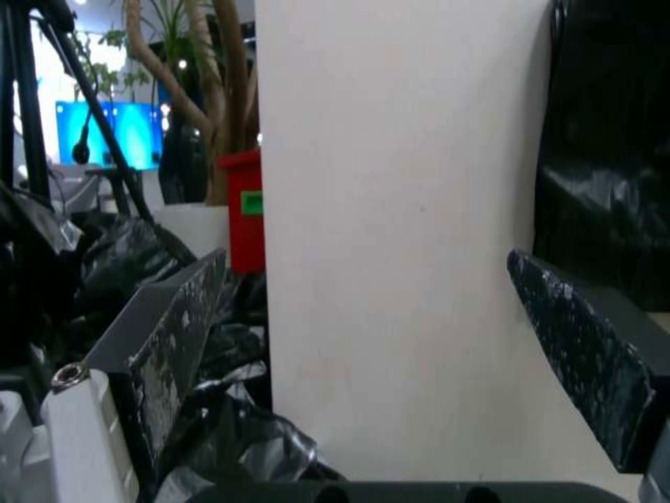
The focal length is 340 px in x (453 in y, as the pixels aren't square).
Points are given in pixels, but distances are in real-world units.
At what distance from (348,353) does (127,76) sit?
3260 millimetres

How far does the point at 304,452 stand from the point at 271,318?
0.663 feet

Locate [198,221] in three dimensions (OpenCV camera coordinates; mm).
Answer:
(-349, -58, 879)

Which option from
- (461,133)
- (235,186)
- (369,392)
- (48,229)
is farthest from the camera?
(235,186)

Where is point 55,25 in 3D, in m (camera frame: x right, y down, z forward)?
(-0.541, -0.329, 0.661)

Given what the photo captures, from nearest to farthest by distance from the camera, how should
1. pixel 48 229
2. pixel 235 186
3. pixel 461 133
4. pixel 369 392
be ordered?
1. pixel 48 229
2. pixel 461 133
3. pixel 369 392
4. pixel 235 186

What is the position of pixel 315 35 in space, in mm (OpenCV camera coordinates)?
(-31, -262, 554)

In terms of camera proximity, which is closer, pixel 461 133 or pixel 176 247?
pixel 461 133

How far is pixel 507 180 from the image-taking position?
0.486m

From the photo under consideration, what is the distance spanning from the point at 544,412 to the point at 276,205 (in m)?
0.488

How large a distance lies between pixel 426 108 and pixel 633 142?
0.250 meters

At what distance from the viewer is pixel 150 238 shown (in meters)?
0.615

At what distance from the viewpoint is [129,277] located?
59.1 centimetres

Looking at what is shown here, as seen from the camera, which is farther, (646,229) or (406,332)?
(406,332)

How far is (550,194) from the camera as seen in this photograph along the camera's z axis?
1.394 feet

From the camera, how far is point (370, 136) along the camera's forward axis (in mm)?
540

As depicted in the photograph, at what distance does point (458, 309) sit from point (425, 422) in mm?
152

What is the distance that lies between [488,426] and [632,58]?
0.408 m

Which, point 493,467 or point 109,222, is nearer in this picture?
point 493,467

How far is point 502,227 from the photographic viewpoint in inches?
19.46

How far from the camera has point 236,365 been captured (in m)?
0.605

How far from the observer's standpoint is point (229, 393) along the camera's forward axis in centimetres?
52.5

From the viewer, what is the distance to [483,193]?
1.630 feet
